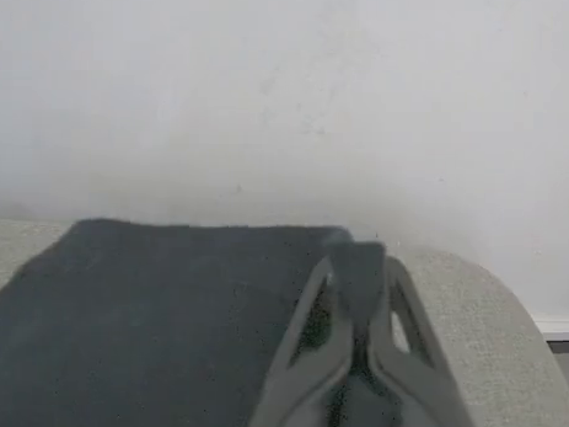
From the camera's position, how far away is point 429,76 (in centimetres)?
40.0

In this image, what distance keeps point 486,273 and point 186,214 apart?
0.238 meters

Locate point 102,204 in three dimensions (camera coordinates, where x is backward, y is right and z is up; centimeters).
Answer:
(-47.9, -13.7, 0.7)

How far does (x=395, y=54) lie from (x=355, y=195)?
14.5 centimetres

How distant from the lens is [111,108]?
1.321 ft

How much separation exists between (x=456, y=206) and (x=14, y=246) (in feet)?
1.141

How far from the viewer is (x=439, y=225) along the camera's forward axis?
54.7 centimetres

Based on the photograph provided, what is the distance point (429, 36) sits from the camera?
0.373m

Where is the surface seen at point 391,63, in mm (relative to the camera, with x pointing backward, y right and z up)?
(-388, 69, 98)

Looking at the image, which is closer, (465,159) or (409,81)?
(409,81)

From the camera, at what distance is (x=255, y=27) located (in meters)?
0.358

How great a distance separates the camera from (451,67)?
39.4 centimetres

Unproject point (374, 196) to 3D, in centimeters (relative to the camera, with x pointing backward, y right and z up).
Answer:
(-50.3, 7.4, 1.4)

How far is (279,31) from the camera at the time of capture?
1.189 feet

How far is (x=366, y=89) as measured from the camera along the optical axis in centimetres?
40.5

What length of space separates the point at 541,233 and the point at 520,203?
0.224 feet

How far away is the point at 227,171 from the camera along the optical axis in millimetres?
461

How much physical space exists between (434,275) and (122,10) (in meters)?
0.250

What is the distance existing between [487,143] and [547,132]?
0.050m
